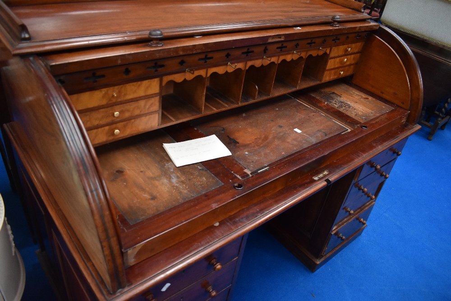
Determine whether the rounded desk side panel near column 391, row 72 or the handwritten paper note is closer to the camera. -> The handwritten paper note, it seems.
